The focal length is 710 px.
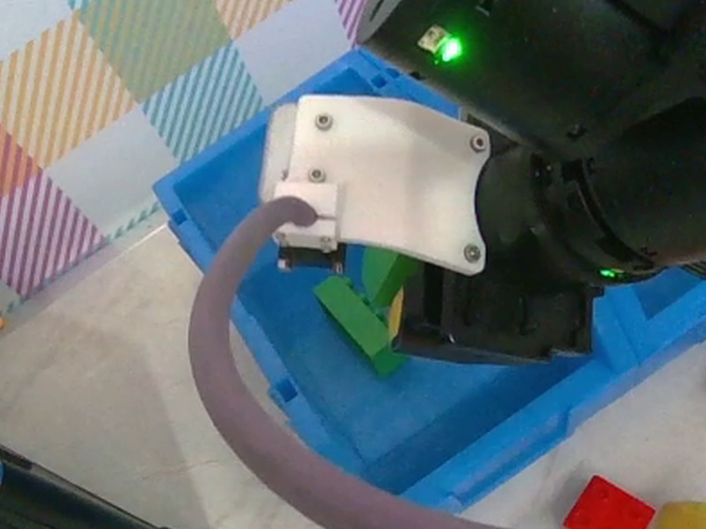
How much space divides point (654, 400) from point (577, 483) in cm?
6.2

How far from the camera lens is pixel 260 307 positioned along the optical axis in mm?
484

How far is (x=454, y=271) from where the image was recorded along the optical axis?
242 millimetres

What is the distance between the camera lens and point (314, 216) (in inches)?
8.85

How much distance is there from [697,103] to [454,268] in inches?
3.77

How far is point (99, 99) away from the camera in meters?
0.503

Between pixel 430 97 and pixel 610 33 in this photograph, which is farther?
pixel 430 97

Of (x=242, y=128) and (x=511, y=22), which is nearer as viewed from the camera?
(x=511, y=22)

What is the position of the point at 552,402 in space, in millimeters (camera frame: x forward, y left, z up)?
(349, -96, -67)

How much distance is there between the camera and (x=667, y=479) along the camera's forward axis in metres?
0.371

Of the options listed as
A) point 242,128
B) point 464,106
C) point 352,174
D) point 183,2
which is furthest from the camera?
point 183,2

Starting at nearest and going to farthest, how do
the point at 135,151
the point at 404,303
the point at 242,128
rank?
the point at 404,303 < the point at 242,128 < the point at 135,151

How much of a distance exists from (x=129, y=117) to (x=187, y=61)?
0.200 feet

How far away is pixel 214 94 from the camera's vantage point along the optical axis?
555 millimetres

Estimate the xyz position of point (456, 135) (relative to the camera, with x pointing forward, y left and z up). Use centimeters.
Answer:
(24.6, -3.5, 4.4)

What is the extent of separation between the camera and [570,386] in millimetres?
352

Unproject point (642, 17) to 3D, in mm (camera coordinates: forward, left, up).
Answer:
(147, -58, 49)

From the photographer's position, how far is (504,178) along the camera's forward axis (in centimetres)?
22.9

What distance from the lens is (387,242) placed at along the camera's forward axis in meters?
0.233

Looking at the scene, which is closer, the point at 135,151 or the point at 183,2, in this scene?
the point at 183,2

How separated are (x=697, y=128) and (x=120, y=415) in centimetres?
41.1

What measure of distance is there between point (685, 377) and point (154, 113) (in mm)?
404

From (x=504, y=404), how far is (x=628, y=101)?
0.914ft
